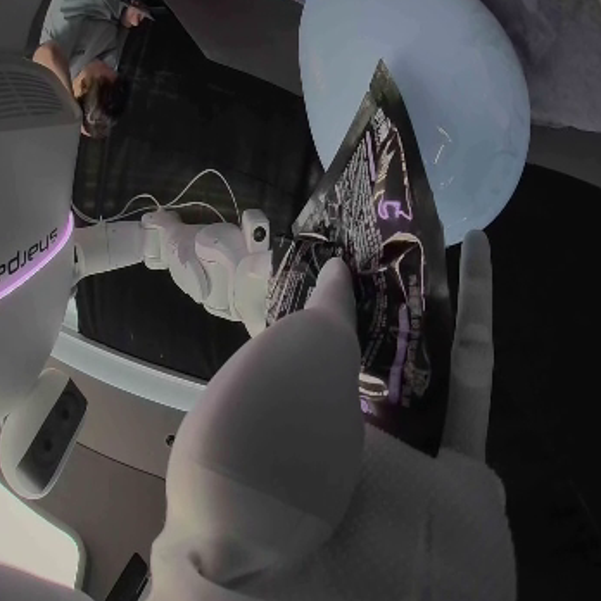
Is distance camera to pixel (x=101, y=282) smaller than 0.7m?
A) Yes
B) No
B) No

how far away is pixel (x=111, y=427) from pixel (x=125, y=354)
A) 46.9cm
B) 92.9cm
A) 46.9cm

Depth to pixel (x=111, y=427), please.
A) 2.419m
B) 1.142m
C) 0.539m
B) 1.142m

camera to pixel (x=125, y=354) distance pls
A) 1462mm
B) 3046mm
A) 1462mm

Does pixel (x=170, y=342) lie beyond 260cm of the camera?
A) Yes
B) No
B) No

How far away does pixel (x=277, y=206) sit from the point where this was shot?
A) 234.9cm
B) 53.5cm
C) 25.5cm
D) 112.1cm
D) 112.1cm

